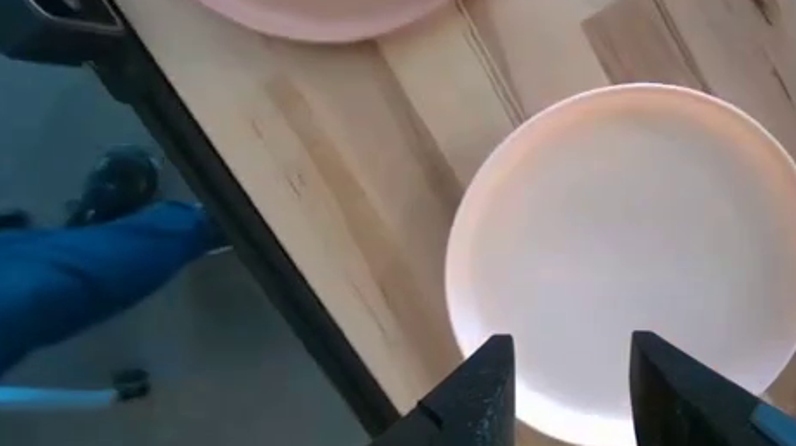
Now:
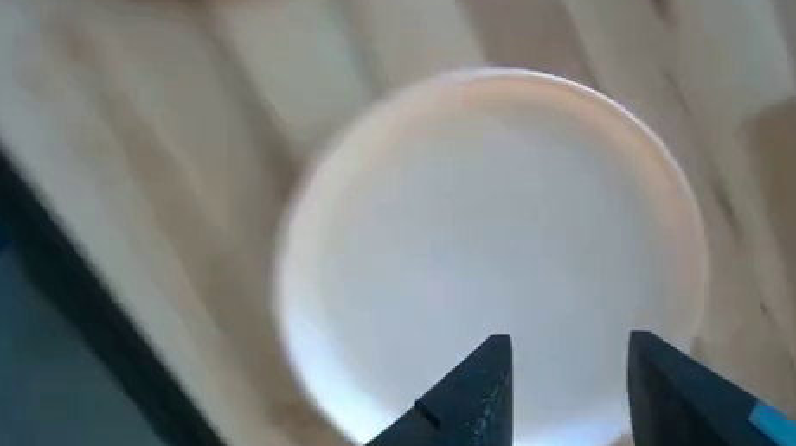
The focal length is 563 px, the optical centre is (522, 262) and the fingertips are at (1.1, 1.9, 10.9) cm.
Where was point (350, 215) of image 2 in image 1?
[500, 224]
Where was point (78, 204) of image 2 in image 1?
[285, 220]
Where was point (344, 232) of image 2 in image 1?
[495, 239]
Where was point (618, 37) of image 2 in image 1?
[726, 43]
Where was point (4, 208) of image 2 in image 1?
[231, 222]
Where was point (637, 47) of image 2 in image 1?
[744, 50]
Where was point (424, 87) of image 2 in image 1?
[559, 106]
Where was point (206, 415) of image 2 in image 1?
[388, 397]
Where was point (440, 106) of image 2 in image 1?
[572, 121]
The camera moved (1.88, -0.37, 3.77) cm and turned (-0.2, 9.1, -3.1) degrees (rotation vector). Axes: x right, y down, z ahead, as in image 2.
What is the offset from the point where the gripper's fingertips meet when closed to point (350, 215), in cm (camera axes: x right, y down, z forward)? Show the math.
In image 1: (500, 224)
Lens distortion: small
Without the rotation = (500, 224) rotated by (0.2, -9.1, 3.1) degrees = (411, 218)
Shift in x = 411 - 350 = 61 px
Pixels from centre = 411 - 522 = -111 px
Depth = (focal length * move right - pixels from centre * move ahead) / shift = (563 * 1.88 - (-111) * 3.77) / 61 = (1058.44 - (-418.47)) / 61 = 1476.91 / 61 = 24.2 cm
Right of the camera = (x - centre x) * depth / focal length = (350 - 522) * 24.2 / 563 = -7.4 cm
Down from the camera = (y - centre y) * depth / focal length = (215 - 262) * 24.2 / 563 = -2.0 cm
From the fingertips = (right, down, depth) - fingertips = (-7.4, -2.0, 24.2) - (1.1, 1.9, 10.9) = (-8.5, -3.9, 13.3) cm
If I closed now, would that point be between the fingertips? no
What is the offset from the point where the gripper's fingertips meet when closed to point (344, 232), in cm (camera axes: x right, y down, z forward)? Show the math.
In image 1: (495, 239)
Lens distortion: small
Without the rotation = (495, 239) rotated by (0.2, -9.1, 3.1) degrees = (405, 233)
Shift in x = 405 - 344 = 61 px
Pixels from centre = 405 - 522 = -117 px
Depth = (focal length * move right - pixels from centre * move ahead) / shift = (563 * 1.88 - (-117) * 3.77) / 61 = (1058.44 - (-441.09)) / 61 = 1499.53 / 61 = 24.6 cm
Right of the camera = (x - centre x) * depth / focal length = (344 - 522) * 24.6 / 563 = -7.8 cm
Down from the camera = (y - centre y) * depth / focal length = (232 - 262) * 24.6 / 563 = -1.3 cm
From the fingertips = (right, down, depth) - fingertips = (-7.8, -1.3, 24.6) - (1.1, 1.9, 10.9) = (-8.9, -3.2, 13.7) cm
If I closed now, would that point be between the fingertips? no
